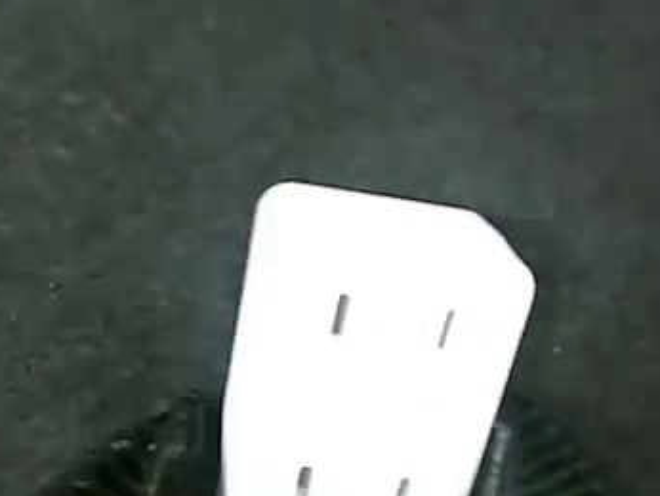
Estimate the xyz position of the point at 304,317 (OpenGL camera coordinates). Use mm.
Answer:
(-3, -7, -91)

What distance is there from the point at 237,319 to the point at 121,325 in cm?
1.6

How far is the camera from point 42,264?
0.111m

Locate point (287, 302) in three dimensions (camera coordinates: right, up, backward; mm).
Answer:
(-5, -6, -91)

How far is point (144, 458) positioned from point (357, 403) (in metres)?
0.030

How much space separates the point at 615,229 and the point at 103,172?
0.212ft

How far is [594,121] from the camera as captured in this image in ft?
0.350

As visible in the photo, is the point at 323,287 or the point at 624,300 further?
the point at 624,300

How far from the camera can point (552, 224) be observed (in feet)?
0.364

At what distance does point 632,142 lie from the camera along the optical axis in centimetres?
10.8

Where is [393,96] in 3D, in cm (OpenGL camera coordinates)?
(0.8, 1.8, -10.5)

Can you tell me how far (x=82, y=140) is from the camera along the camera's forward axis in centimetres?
10.6

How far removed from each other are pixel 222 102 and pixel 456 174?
0.099ft

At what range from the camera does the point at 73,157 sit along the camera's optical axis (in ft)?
0.351

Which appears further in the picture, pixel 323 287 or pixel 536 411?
pixel 536 411

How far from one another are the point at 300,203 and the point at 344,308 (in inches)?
0.58

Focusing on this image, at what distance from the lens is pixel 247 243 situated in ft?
0.363

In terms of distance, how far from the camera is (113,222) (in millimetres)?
110

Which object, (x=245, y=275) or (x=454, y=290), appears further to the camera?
(x=245, y=275)

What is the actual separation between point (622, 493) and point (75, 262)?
0.240ft

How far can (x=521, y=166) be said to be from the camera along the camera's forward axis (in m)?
0.108
